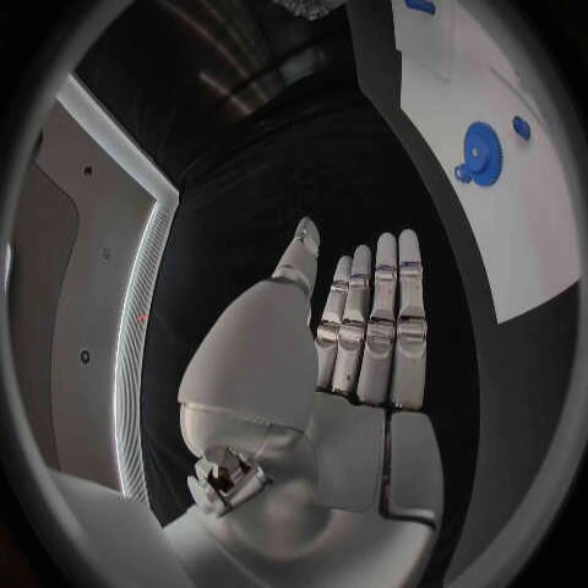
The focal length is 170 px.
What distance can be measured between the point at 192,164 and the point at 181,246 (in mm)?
658

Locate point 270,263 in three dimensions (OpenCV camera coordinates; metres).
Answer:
(-0.109, -0.104, 0.717)

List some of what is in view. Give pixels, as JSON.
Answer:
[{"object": "gear", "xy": [484, 153]}]

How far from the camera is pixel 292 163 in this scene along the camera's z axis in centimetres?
83.8

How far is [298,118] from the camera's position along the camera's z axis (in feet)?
3.032

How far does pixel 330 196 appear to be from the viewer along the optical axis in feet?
2.266

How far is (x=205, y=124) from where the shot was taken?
2.951 feet

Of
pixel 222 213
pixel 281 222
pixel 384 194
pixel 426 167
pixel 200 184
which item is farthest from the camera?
pixel 200 184

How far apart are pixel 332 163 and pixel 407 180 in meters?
0.373

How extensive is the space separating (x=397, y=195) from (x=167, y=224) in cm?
183.0

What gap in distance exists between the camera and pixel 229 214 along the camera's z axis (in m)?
0.929

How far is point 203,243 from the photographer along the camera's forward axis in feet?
3.173

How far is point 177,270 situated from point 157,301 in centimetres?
31.2

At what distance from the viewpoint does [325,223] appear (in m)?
0.666

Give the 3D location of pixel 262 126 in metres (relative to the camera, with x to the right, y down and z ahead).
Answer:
(-0.244, -1.023, 1.005)

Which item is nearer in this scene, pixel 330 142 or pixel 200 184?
pixel 330 142

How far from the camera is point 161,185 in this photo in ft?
3.728

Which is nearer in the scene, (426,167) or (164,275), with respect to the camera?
(426,167)
